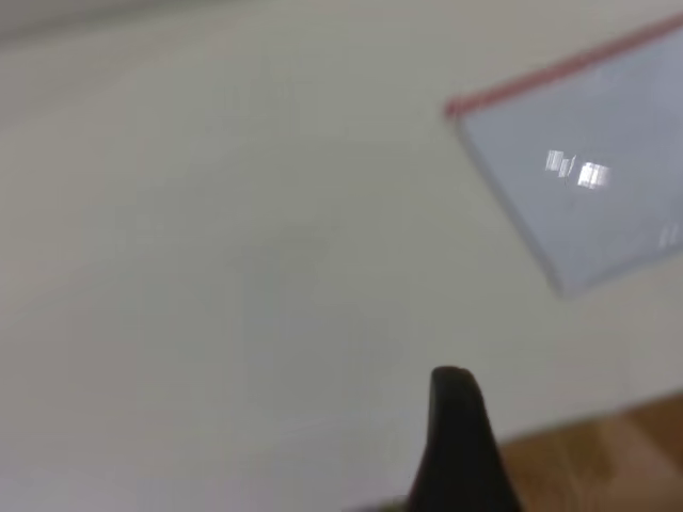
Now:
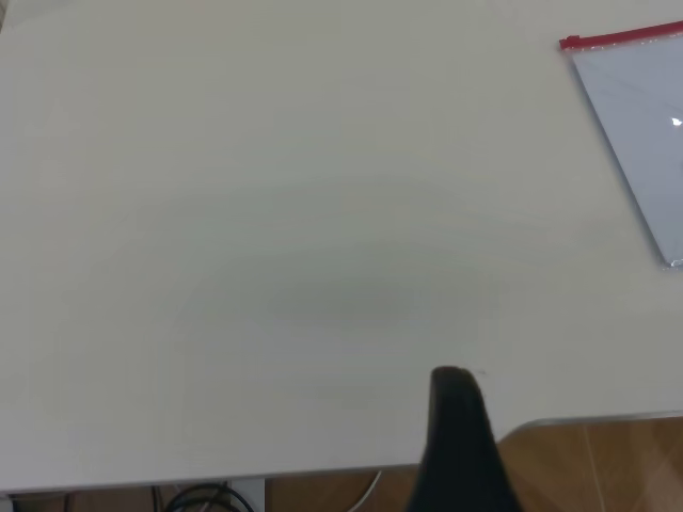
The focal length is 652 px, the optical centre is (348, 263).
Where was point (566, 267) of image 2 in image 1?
[477, 311]
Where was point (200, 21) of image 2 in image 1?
[114, 139]
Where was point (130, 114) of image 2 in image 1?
[68, 242]
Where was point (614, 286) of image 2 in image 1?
[519, 321]
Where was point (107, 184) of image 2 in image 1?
[61, 314]
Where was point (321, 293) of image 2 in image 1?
[275, 378]
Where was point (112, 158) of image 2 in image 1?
[60, 288]
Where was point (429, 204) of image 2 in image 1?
[353, 276]
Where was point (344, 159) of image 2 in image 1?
[271, 248]
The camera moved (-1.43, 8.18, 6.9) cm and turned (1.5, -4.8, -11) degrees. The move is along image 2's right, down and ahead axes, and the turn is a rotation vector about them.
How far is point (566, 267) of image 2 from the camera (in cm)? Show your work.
Same point in image 1: (477, 311)
Lens distortion: small
Corrected for the turn = (477, 311) rotated by (-1.5, 4.8, 11) degrees = (521, 359)
Shift in y = 359 - 267 = 92 px
Pixels from centre = 359 - 263 = 96 px
Depth = (focal length × move down - pixels from centre × move ahead) / shift = (652 × 8.18 - 96 × 6.9) / 92 = (5333.36 - 662.4) / 92 = 4670.96 / 92 = 50.8 cm
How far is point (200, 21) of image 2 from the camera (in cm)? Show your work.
Same point in image 1: (114, 139)
Lens distortion: small
Corrected for the turn = (114, 139) rotated by (-1.5, 4.8, 11) degrees = (200, 123)
Shift in y = 123 - 21 = 102 px
Pixels from centre = 123 - 263 = -140 px
Depth = (focal length × move down - pixels from centre × move ahead) / shift = (652 × 8.18 - (-140) × 6.9) / 102 = (5333.36 - (-966)) / 102 = 6299.36 / 102 = 61.8 cm
